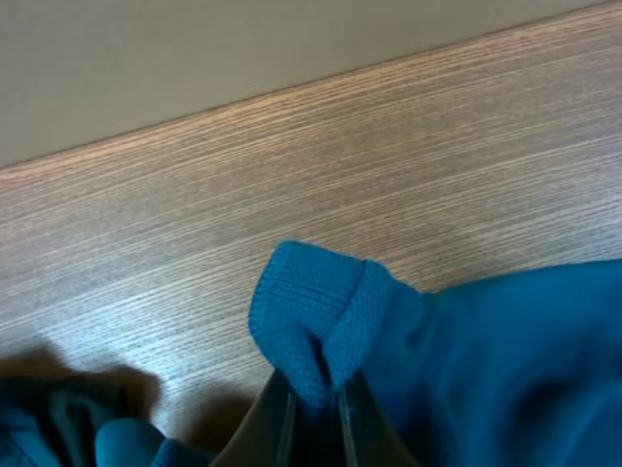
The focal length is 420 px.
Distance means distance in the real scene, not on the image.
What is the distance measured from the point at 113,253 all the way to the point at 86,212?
3.7cm

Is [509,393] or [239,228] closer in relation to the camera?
[509,393]

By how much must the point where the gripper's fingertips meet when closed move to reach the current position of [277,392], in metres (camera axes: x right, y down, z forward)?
(-0.008, -0.005, -0.018)

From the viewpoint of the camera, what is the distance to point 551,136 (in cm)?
28.5

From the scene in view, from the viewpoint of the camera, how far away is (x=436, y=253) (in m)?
0.273

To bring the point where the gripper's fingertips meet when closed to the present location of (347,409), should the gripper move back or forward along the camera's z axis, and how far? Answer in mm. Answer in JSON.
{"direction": "back", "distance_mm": 24}

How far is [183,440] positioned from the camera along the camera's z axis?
0.848ft

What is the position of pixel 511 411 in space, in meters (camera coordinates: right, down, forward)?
(0.110, 0.098, 0.227)

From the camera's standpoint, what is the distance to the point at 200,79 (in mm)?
270

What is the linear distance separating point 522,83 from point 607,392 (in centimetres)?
20.7

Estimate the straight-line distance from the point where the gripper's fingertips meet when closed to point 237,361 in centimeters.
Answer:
18.4

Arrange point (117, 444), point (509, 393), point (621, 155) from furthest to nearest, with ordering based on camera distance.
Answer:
point (621, 155)
point (509, 393)
point (117, 444)

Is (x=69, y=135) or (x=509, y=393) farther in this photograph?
(x=69, y=135)

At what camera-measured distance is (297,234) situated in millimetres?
281

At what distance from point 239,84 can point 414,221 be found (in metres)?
0.150

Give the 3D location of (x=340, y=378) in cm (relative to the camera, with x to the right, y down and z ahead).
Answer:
(0.6, 2.9, 8.3)

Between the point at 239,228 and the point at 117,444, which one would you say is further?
the point at 239,228

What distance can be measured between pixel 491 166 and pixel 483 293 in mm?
92

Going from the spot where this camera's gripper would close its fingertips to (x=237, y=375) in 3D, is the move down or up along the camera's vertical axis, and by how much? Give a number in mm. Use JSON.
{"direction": "down", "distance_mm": 55}

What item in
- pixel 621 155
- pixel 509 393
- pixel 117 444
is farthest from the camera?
pixel 621 155

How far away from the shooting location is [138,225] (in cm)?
29.0

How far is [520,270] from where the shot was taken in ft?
0.875

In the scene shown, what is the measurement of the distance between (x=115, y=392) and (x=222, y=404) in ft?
0.202

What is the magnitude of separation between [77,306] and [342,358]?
254mm

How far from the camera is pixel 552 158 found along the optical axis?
28.1 centimetres

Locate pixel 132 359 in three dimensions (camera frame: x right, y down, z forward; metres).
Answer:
(-0.114, 0.081, 0.271)

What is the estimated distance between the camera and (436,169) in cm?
28.5
